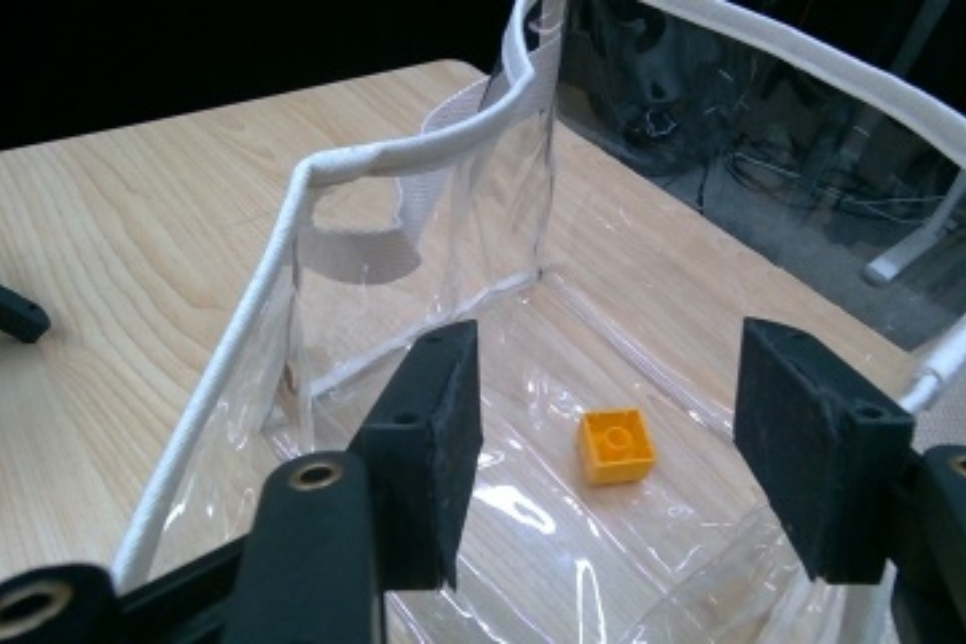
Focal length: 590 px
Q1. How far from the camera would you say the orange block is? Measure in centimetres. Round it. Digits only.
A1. 29

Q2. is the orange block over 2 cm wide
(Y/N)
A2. Y

